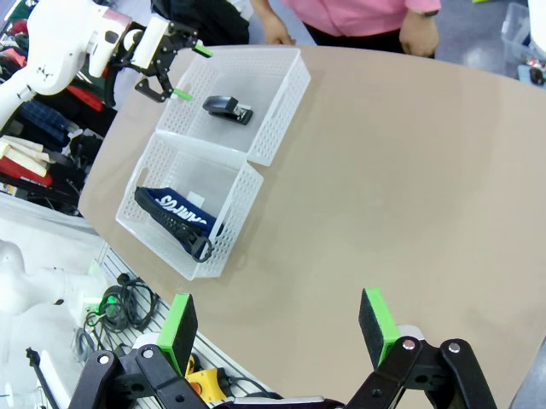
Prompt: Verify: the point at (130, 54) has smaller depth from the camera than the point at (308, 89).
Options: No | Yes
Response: Yes

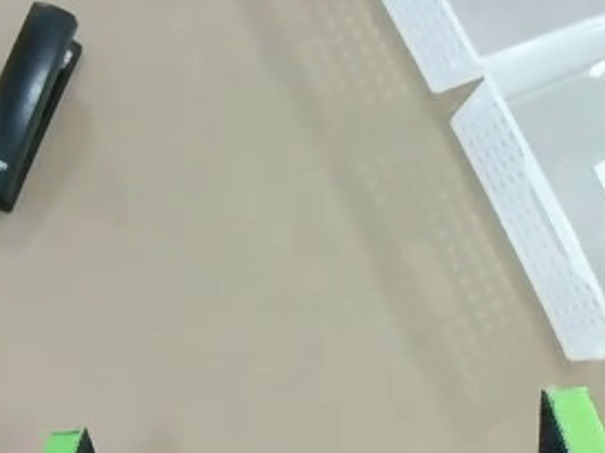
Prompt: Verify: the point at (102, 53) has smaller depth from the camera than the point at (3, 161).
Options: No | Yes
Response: No

